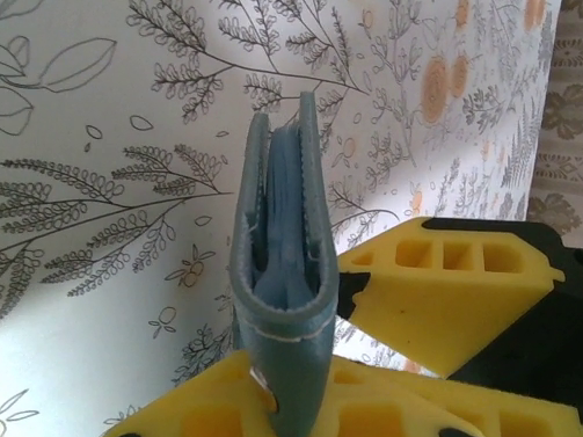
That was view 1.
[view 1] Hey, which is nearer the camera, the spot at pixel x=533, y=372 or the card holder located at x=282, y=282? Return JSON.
{"estimate": "card holder located at x=282, y=282"}
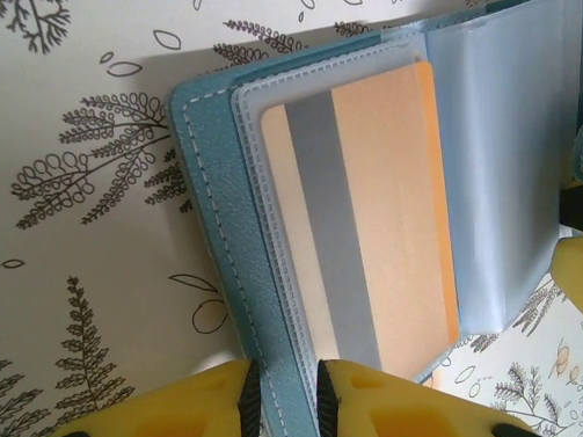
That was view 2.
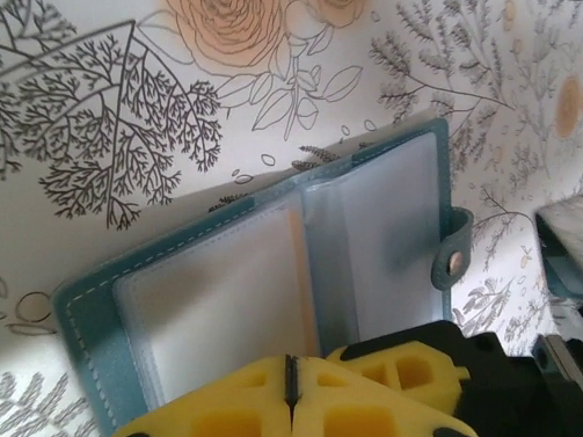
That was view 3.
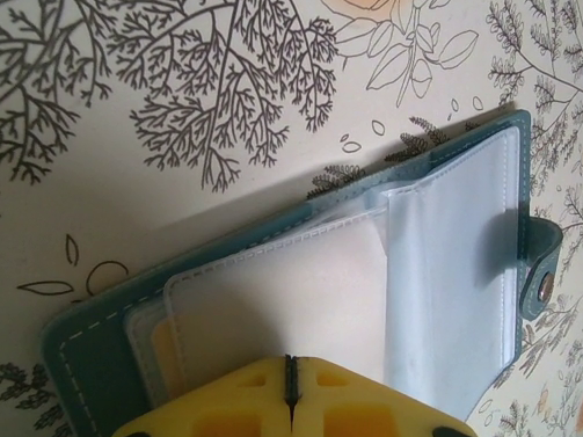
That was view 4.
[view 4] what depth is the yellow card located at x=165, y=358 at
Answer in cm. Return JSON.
{"estimate_cm": 8.3}
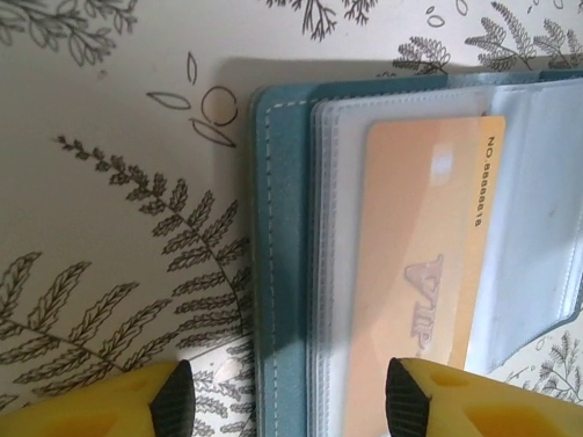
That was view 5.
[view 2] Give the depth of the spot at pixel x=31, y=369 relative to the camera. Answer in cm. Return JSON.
{"estimate_cm": 8.1}
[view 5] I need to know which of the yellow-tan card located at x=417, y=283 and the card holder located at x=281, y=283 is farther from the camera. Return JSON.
{"estimate": "yellow-tan card"}
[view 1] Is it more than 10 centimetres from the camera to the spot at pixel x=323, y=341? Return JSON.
{"estimate": false}
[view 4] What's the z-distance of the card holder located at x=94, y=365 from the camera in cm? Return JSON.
{"estimate_cm": 7.5}
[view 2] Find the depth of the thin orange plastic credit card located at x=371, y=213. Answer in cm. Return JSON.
{"estimate_cm": 10.8}
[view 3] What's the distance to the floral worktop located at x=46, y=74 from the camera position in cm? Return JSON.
{"estimate_cm": 9.2}
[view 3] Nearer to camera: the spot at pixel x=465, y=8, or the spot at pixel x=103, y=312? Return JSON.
{"estimate": "spot at pixel x=103, y=312"}
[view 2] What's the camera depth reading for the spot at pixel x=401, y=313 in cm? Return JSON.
{"estimate_cm": 12.1}
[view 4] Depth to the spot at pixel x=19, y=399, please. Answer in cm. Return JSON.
{"estimate_cm": 7.1}
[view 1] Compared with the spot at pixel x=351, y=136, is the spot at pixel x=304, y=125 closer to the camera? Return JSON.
{"estimate": true}
